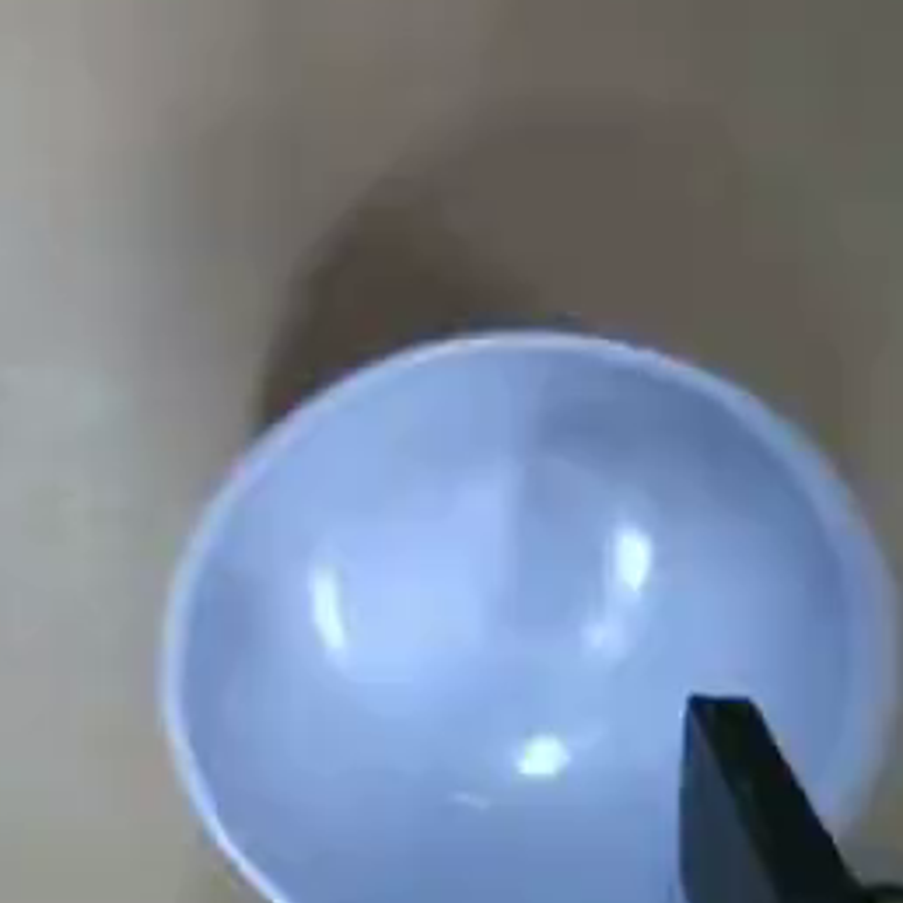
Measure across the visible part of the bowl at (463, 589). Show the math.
Physical size: about 13.3 cm
Opposite edges: (249, 884), (795, 435)
Size in the image = sqrt((795 - 249)^2 + (884 - 435)^2) = 707 px
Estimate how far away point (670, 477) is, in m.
0.28
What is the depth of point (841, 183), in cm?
28.4
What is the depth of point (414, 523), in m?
0.29
